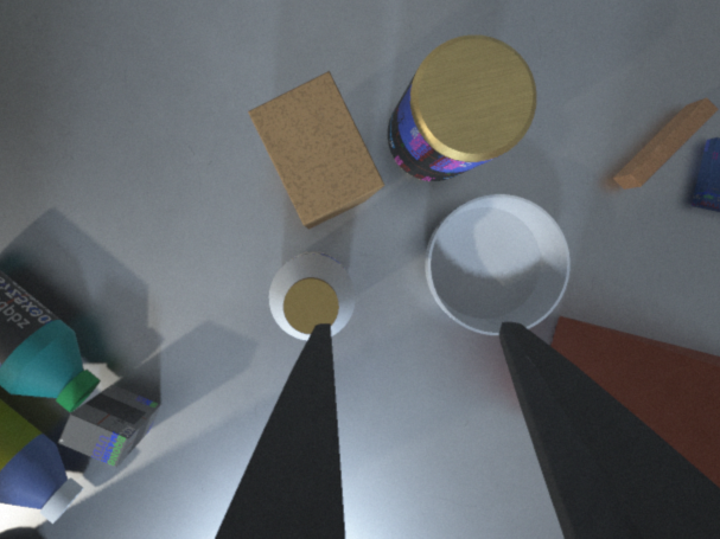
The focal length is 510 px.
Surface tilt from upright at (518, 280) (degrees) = 90
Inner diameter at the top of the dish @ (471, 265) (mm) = 99
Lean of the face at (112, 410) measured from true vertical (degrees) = 0
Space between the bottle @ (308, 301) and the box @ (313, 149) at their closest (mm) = 17
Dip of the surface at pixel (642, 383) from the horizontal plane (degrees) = 90
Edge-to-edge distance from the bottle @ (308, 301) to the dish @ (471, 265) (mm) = 58
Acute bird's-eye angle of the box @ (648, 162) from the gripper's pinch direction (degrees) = 45
